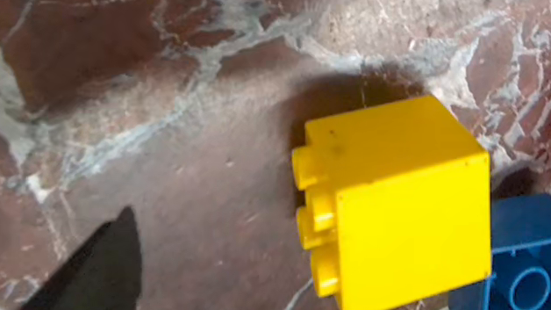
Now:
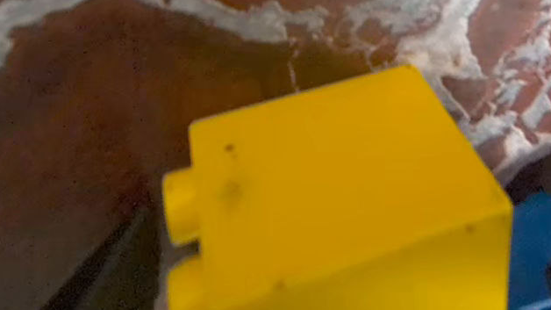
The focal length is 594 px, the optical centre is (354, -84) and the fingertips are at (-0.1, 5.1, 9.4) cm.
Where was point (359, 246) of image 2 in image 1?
[408, 170]
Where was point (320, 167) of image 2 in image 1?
[384, 139]
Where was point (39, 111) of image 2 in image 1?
[228, 108]
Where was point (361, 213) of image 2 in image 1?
[408, 157]
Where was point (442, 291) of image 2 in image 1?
[453, 204]
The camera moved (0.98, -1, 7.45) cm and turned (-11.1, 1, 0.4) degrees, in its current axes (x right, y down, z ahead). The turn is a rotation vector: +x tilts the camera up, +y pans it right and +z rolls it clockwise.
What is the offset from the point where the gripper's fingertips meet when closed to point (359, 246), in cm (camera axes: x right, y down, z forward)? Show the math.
In image 1: (408, 170)
Lens distortion: small
Corrected for the turn = (408, 170) rotated by (11.1, -1, -0.4) degrees = (396, 42)
Parallax in y = 42 − 246 = -204 px
Pixels from centre = 42 − (-84) = 126 px
Depth = (focal length × move down − pixels from centre × move ahead) ÷ parallax = (594 × (-1) − 126 × 7.45) ÷ (-204) = (-594 − 938.7) ÷ (-204) = -1532.7 ÷ (-204) = 7.5 cm
Right of the camera ≈ 0.1 cm
Down from the camera ≈ 3.9 cm
Offset = (right, down, depth) − fingertips = (0.1, 3.9, 7.5) − (-0.1, 5.1, 9.4) = (0.2, -1.2, -1.9) cm
Is that point where the fingertips would close? no
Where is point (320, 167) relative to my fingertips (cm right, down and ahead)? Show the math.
In image 1: (384, 139)
Lens distortion: small
Corrected for the turn = (384, 139) rotated by (11.1, -1, -0.4) degrees = (373, 15)
Parallax in y = 15 − 167 = -152 px
Pixels from centre = 15 − (-84) = 99 px
Depth = (focal length × move down − pixels from centre × move ahead) ÷ parallax = (594 × (-1) − 99 × 7.45) ÷ (-152) = (-594 − 737.55) ÷ (-152) = -1331.55 ÷ (-152) = 8.8 cm
Right of the camera ≈ -0.5 cm
Down from the camera ≈ 3.4 cm
Offset = (right, down, depth) − fingertips = (-0.5, 3.4, 8.8) − (-0.1, 5.1, 9.4) = (-0.4, -1.7, -0.6) cm
Is that point where the fingertips would close? maybe
